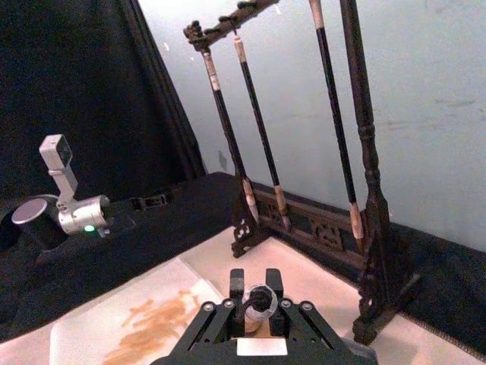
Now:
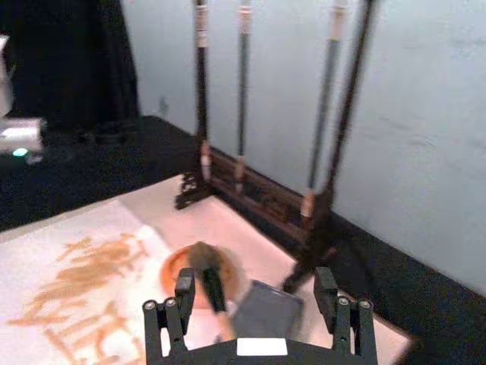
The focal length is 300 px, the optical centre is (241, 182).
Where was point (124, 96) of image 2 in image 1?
[189, 161]
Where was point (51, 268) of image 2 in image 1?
[115, 335]
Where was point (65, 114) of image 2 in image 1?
[142, 189]
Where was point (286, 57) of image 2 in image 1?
[312, 75]
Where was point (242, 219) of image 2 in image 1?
[303, 256]
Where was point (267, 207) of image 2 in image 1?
[320, 238]
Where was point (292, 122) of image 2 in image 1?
hidden
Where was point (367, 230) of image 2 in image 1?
[466, 244]
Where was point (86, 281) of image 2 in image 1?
[144, 346]
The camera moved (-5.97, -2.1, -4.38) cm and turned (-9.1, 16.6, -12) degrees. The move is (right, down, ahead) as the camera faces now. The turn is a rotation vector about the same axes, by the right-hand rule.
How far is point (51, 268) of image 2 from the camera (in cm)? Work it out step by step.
Same point in image 1: (115, 335)
Lens distortion: small
With the camera's turn undone = (115, 335) rotated by (9.1, -16.6, 12) degrees = (-22, 261)
Shift in x = -22 - 51 = -73 px
Pixels from centre = -22 - 241 = -263 px
Depth = (focal length * move right - pixels from centre * move ahead) / shift = (300 * (-5.97) - (-263) * (-4.38)) / (-73) = (-1791 - 1151.94) / (-73) = -2942.94 / (-73) = 40.3 cm
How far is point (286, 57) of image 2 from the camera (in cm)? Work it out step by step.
Same point in image 1: (312, 75)
Lens distortion: small
With the camera's turn undone = (312, 75) rotated by (9.1, -16.6, 12) degrees = (252, 32)
Shift in x = 252 - 286 = -34 px
Pixels from centre = 252 - 241 = 11 px
Depth = (focal length * move right - pixels from centre * move ahead) / shift = (300 * (-5.97) - 11 * (-4.38)) / (-34) = (-1791 - (-48.18)) / (-34) = -1742.82 / (-34) = 51.3 cm
